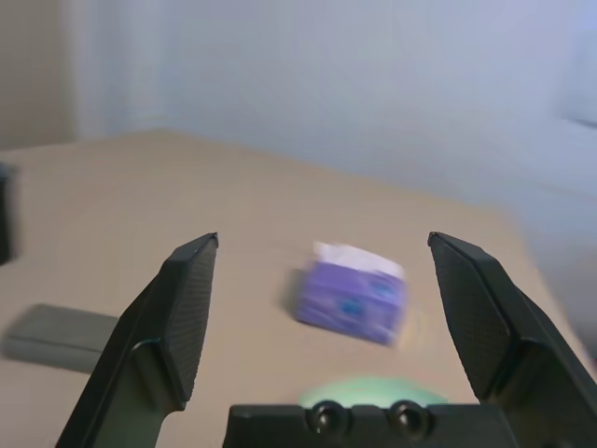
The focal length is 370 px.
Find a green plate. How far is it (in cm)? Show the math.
Pixel: (382, 392)
Edge pixels: (308, 392), (432, 392)
Span in the image = 432 − 308 = 124 px
Physical span ≈ 13.6 cm
Depth = focal length × physical span ÷ span in the image = 370 × 13.6 ÷ 124 = 40.6 cm
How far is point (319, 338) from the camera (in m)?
0.465
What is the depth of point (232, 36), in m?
1.146
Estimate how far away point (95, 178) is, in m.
0.724
